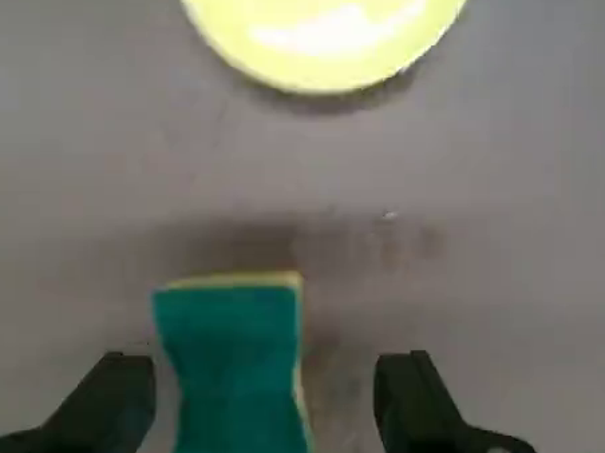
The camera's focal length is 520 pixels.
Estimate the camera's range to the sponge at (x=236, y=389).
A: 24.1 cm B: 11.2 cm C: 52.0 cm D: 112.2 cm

A: 24.1 cm

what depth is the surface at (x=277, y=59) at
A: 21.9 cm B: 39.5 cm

A: 21.9 cm

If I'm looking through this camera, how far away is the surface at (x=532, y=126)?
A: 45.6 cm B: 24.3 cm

B: 24.3 cm

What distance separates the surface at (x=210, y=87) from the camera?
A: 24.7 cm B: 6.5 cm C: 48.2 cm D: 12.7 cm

A: 24.7 cm

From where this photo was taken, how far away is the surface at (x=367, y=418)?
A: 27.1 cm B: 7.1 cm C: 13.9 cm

A: 27.1 cm

